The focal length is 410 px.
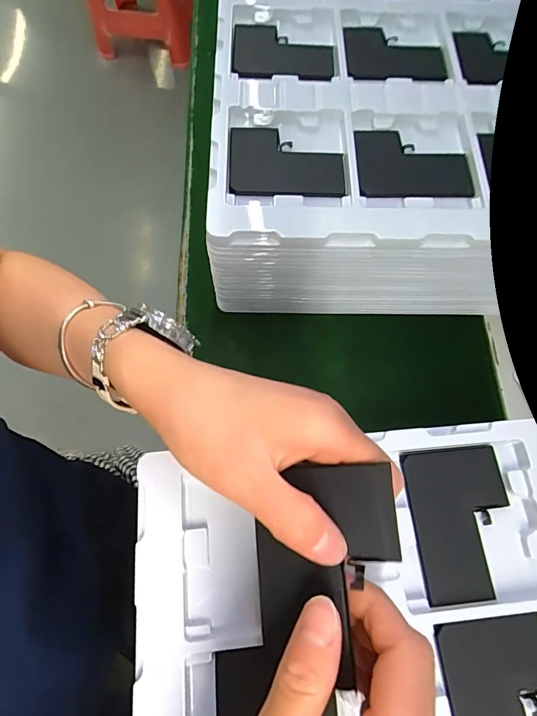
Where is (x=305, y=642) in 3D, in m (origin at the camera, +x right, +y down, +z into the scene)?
(0.014, 0.109, 0.157)

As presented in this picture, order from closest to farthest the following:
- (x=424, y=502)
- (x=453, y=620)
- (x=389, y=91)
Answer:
(x=453, y=620) < (x=424, y=502) < (x=389, y=91)

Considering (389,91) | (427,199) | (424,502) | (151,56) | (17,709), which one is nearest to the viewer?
(17,709)

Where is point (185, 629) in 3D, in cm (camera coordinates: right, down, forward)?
(-4.8, 15.6, 23.4)

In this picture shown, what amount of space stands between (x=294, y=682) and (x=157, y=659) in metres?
0.116

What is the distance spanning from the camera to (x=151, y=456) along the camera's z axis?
26.3cm

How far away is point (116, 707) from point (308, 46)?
0.603m

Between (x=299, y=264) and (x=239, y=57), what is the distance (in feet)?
0.670

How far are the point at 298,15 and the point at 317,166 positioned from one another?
185 millimetres

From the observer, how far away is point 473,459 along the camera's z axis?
27.8 centimetres

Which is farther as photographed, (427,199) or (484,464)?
(427,199)

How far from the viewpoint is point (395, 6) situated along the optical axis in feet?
1.294

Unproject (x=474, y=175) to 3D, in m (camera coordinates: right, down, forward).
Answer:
(0.163, -0.144, 0.322)

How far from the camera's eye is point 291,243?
0.296 m

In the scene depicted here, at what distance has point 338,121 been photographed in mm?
333

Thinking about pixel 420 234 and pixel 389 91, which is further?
pixel 389 91

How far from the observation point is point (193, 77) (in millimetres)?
502

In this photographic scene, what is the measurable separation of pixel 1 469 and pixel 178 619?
141 millimetres

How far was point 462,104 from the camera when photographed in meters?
0.345

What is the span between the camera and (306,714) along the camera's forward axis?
143mm

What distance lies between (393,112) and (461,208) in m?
0.106

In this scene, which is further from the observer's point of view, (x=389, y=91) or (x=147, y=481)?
(x=389, y=91)

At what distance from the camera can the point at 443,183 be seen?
321 millimetres
